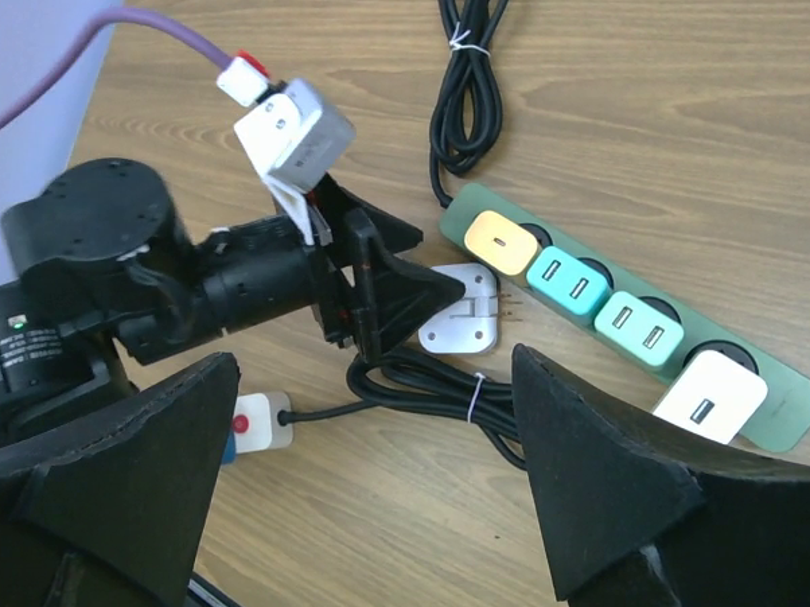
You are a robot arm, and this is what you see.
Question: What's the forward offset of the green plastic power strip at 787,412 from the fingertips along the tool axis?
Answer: 4.8 cm

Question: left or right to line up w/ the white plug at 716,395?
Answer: right

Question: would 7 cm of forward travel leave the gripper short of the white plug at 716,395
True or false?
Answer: false

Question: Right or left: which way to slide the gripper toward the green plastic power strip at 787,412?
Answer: right

